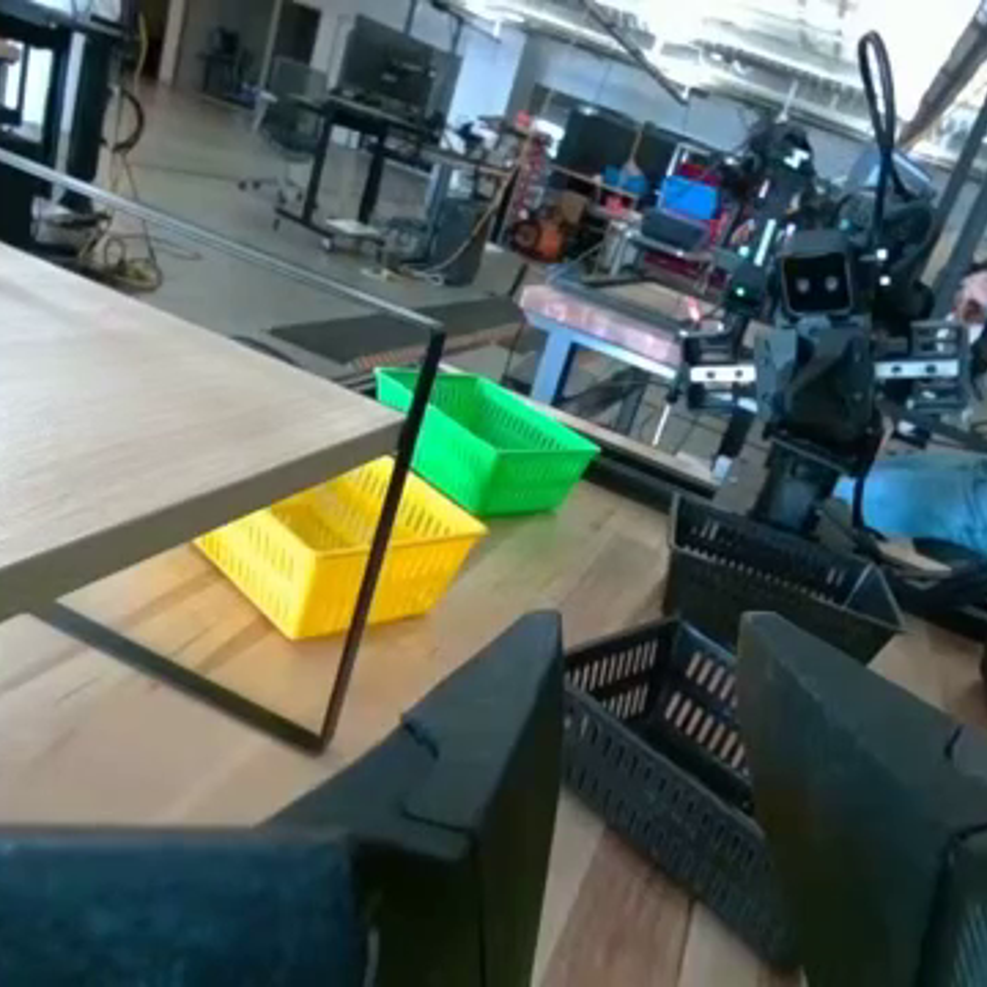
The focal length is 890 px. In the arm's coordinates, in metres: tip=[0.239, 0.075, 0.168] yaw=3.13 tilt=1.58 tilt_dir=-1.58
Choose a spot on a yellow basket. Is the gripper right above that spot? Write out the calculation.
Yellow basket: at (289, 552)
Spot straight below the gripper: (554, 935)
Gap right in the picture ≈ -0.108 m
Gap up in the picture ≈ 0.281 m
Picture right, in the arm's axes = (cos(yaw), sin(yaw)) = (cos(3.13), sin(3.13)) = (-1.000, 0.012)
Picture up, in the arm's axes = (-sin(yaw), cos(yaw)) = (-0.012, -1.000)
Move = gap right × picture right + gap up × picture up = -0.108 × (-1.000, 0.012) + 0.281 × (-0.012, -1.000) = (0.105, -0.282) m
New position = tip + move = (0.239, 0.075) + (0.105, -0.282) = (0.344, -0.207) m
Distance to move = √(0.105² + (-0.282)²) = 0.301 m
Lined up (within 0.02 m)? 0.301 ≥ 0.02, so no
